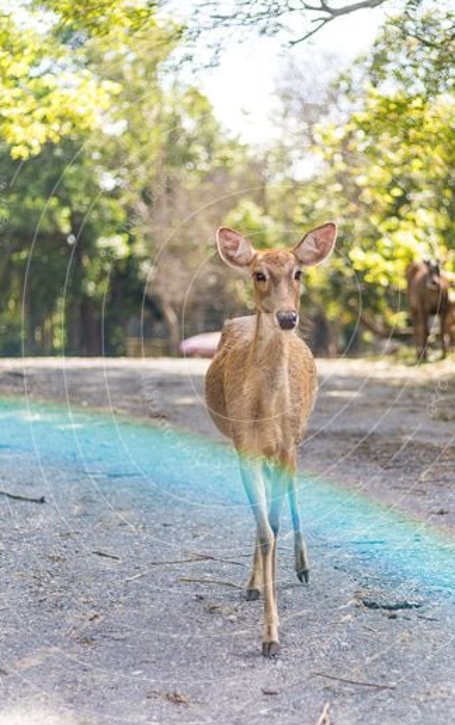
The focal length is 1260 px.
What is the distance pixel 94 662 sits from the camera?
20.3 ft

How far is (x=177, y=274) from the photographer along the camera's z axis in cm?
3118

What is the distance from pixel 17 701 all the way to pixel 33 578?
7.11ft

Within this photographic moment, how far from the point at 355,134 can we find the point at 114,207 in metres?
13.6

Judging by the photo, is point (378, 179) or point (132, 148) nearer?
point (378, 179)

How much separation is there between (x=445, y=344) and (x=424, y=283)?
72.1 inches

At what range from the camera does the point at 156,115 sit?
72.6 ft

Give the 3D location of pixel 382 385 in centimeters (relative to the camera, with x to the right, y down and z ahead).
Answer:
(228, 34, 1845)

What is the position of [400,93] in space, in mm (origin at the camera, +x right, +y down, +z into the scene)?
(1780, -2761, 12860)

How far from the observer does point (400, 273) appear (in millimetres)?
19585

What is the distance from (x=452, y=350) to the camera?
21.8 m

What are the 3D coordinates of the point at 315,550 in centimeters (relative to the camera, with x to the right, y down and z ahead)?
(59, 125, 840)

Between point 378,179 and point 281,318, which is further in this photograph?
point 378,179

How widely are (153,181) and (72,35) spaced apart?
17024 mm

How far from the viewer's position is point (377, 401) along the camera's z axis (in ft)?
54.2

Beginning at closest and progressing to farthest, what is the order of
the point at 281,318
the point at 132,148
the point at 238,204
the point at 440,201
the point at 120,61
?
the point at 281,318, the point at 120,61, the point at 440,201, the point at 132,148, the point at 238,204

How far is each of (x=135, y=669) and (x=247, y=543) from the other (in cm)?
260

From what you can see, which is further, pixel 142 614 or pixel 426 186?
pixel 426 186

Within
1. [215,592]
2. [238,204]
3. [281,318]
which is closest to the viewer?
[281,318]

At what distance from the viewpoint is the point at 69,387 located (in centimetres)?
1826

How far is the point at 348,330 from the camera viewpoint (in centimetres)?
3456

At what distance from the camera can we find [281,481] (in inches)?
265

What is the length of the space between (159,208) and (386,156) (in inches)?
573
